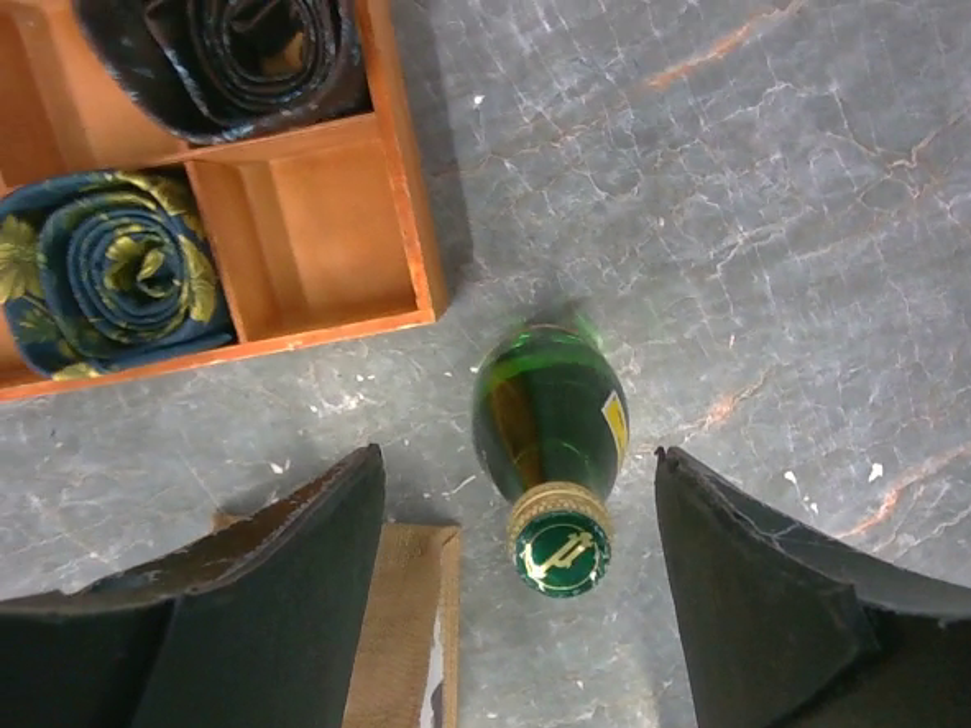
Operator: Estimate how much forward motion is left before the fingertips draw level with the bottle. Answer in mm.
Robot: 46
Operator: I need to line up with the bottle. How far sideways, in mm? Positive means left.
Robot: -10
